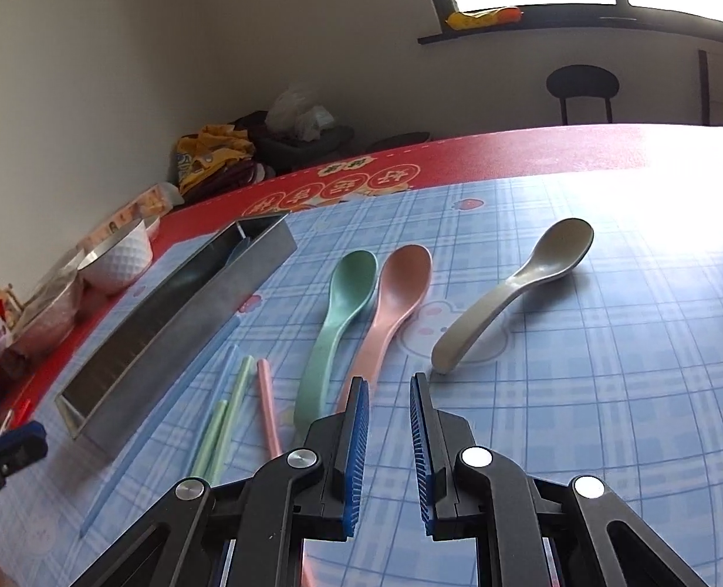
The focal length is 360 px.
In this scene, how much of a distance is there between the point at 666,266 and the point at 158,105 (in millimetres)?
1305

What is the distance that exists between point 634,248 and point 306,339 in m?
0.245

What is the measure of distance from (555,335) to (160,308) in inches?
13.39

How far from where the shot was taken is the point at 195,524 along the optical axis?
5.7cm

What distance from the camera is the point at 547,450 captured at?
0.130m

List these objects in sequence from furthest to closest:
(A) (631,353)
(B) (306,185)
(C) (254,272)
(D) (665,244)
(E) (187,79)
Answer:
(E) (187,79) > (B) (306,185) > (C) (254,272) > (D) (665,244) > (A) (631,353)

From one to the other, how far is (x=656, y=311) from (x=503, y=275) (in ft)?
0.348

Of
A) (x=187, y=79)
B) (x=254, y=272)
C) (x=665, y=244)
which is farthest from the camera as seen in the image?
(x=187, y=79)

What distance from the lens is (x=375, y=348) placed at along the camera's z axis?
19.2 centimetres

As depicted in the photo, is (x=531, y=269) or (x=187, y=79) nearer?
(x=531, y=269)

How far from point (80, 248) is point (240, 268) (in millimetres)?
688

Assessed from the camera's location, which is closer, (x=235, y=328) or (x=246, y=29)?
(x=235, y=328)

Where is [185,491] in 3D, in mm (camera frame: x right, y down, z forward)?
(-40, 43, 65)

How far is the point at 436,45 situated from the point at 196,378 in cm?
120.8

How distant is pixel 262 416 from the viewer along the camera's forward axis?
0.665 feet

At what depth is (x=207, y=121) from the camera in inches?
44.89

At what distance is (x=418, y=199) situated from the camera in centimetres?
37.2

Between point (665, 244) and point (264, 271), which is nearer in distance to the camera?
point (665, 244)

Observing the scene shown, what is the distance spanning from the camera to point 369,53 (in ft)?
3.477

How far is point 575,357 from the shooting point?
0.161 m

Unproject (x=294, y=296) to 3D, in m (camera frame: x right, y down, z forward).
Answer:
(-0.055, 0.002, 0.296)

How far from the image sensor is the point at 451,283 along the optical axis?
24.4cm

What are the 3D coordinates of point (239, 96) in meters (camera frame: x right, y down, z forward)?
(-0.512, -0.807, 1.273)
